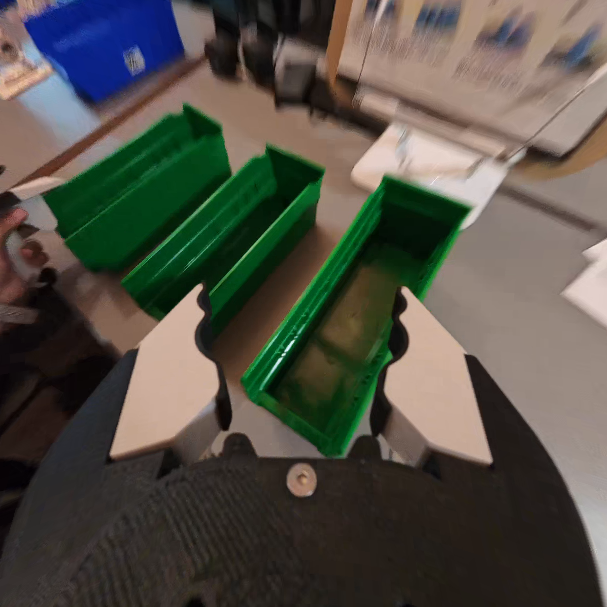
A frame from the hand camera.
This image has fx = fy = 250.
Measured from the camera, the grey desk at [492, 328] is 0.349 metres away.
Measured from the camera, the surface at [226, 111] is 0.570 metres away.
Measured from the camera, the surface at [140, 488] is 0.052 metres away.
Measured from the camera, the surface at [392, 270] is 0.381 metres away.
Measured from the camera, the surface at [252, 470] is 0.051 metres away.
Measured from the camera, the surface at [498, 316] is 0.354 metres away.
